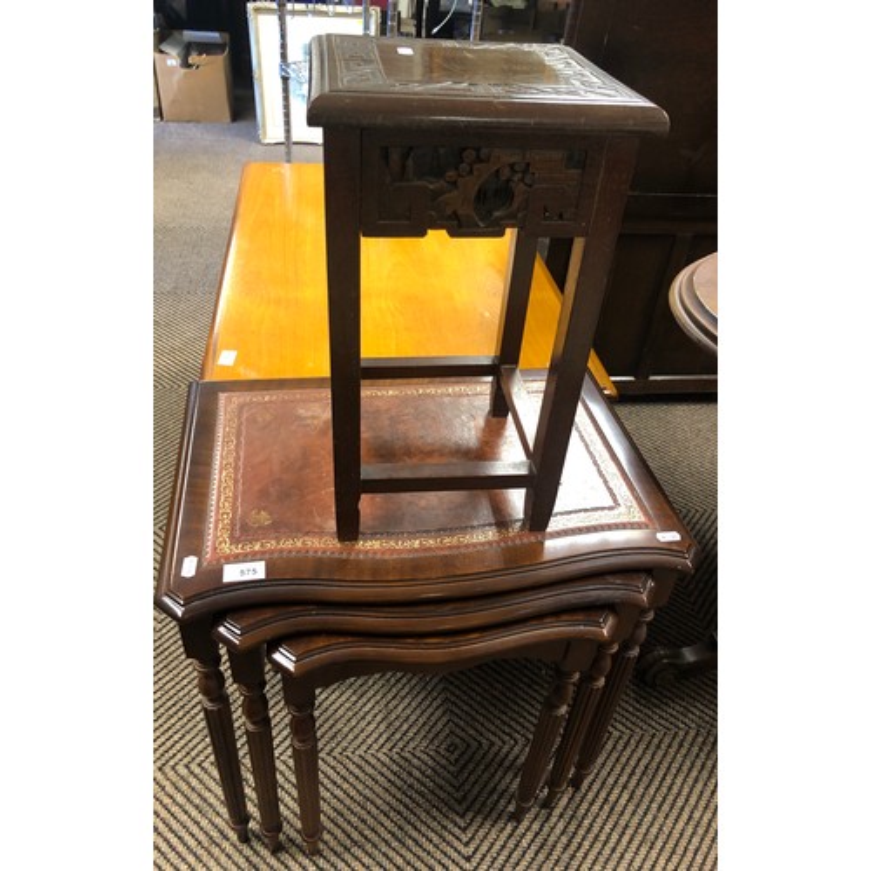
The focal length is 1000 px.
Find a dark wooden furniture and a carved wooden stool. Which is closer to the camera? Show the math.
Dark wooden furniture: at (401, 542), depth ≈ 114.3 cm
Carved wooden stool: at (469, 185), depth ≈ 93.8 cm
Comparison: 93.8 < 114.3
Closer: carved wooden stool
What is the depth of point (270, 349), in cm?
158.5
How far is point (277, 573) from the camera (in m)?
1.089
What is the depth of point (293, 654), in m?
1.079
